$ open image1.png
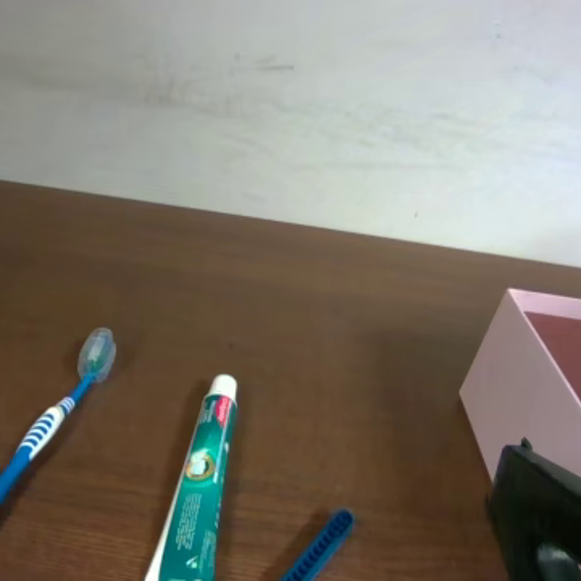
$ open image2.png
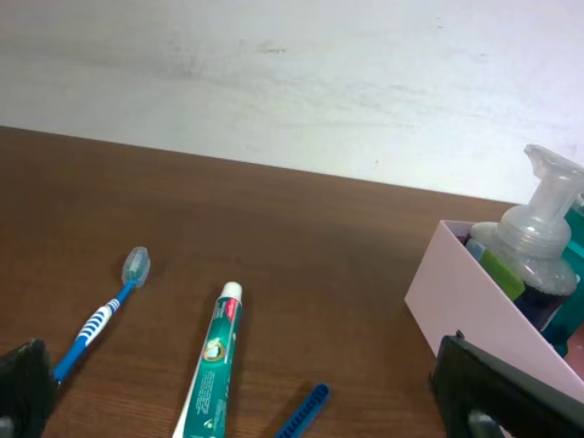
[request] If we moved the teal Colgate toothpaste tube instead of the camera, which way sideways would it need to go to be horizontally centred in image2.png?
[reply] Right
